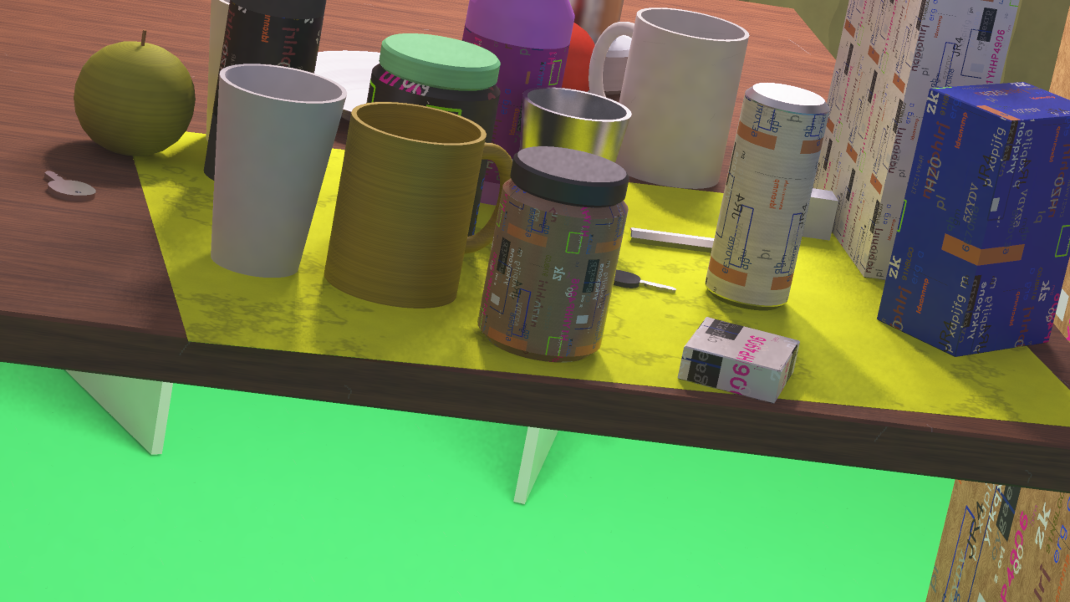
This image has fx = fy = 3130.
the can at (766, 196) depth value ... 1.92 metres
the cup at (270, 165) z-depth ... 1.81 metres
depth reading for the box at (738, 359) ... 1.79 metres
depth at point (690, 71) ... 2.15 metres
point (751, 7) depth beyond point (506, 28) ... 0.75 metres
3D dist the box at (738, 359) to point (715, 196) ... 0.40 metres
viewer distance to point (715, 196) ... 2.18 metres
